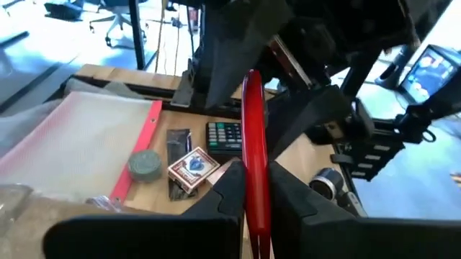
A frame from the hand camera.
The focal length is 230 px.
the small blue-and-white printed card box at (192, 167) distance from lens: 49.1 centimetres
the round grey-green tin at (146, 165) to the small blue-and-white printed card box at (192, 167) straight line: 9.2 centimetres
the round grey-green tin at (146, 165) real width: 6.5 centimetres
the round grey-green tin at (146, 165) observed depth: 46.2 centimetres
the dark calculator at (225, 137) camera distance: 56.0 centimetres
